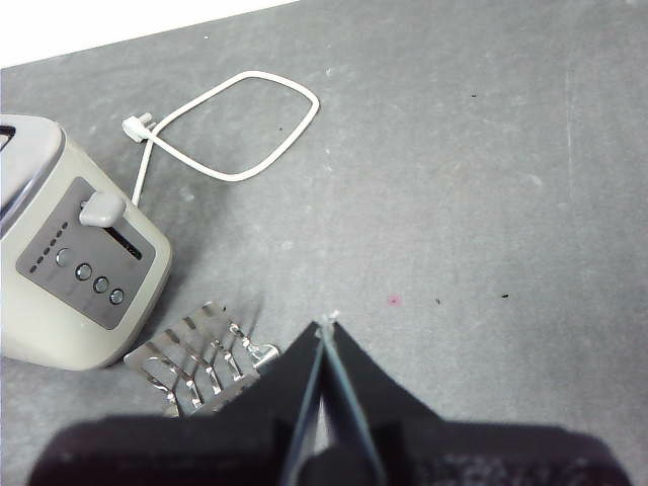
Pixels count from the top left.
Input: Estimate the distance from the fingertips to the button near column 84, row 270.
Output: Approximately 0.286 meters.
